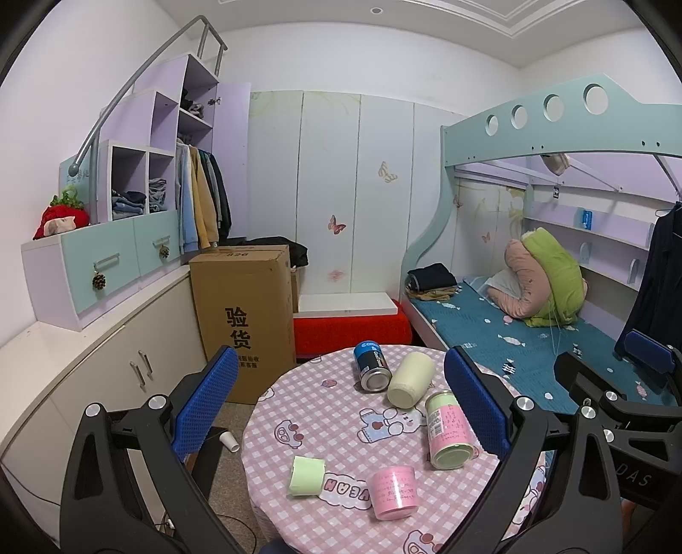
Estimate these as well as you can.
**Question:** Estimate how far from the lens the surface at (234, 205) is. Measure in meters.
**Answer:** 1.568 meters from the camera.

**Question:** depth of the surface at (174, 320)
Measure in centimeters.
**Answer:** It's 91.5 centimeters away.

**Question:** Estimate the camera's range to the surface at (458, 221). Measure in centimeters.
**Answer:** Somewhere near 181.3 centimeters.

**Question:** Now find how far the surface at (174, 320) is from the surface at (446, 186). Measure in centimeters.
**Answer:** The distance is about 185.2 centimeters.

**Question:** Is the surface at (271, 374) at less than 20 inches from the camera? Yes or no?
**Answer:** no

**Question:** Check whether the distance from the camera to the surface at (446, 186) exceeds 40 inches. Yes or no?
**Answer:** yes

